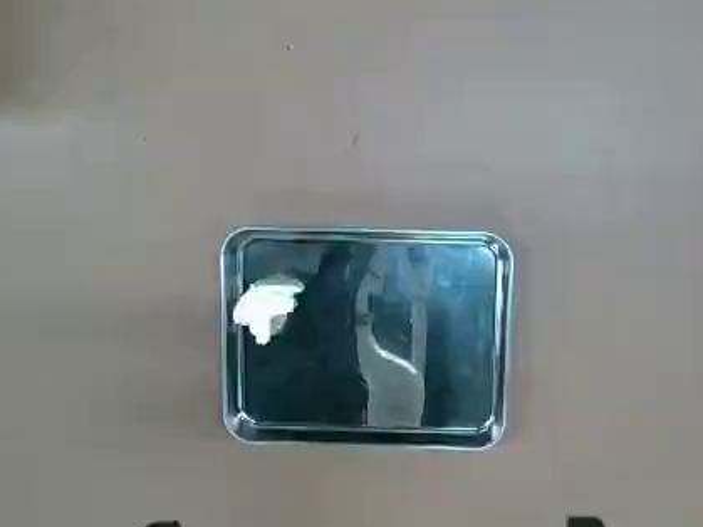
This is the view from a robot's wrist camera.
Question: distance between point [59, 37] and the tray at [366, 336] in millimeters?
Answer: 386 mm.

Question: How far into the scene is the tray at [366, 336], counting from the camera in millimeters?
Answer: 609 mm.

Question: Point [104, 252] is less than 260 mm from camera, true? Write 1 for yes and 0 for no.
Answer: 0

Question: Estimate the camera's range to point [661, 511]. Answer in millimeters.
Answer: 594 mm.

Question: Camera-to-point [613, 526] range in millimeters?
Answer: 601 mm.

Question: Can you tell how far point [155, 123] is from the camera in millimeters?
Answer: 618 mm.

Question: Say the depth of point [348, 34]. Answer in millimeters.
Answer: 590 mm.

